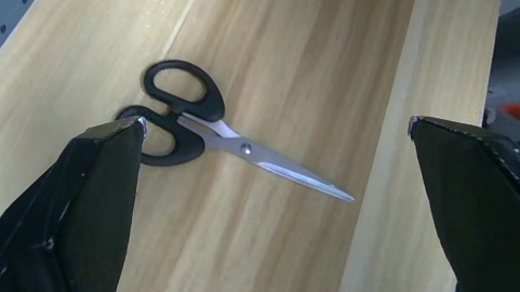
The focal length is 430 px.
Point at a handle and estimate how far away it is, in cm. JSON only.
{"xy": [209, 108], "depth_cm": 25.0}
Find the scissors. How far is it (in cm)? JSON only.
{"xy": [185, 117], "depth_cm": 25.3}
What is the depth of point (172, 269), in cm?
22.6
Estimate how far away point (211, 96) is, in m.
0.253
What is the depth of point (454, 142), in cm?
8.7
